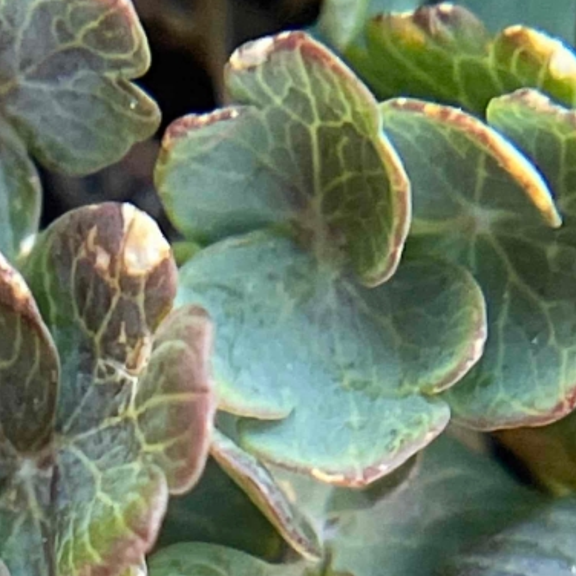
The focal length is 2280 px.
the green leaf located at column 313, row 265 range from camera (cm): 14.4
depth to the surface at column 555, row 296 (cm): 14.0
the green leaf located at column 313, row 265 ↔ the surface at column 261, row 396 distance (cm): 1.0
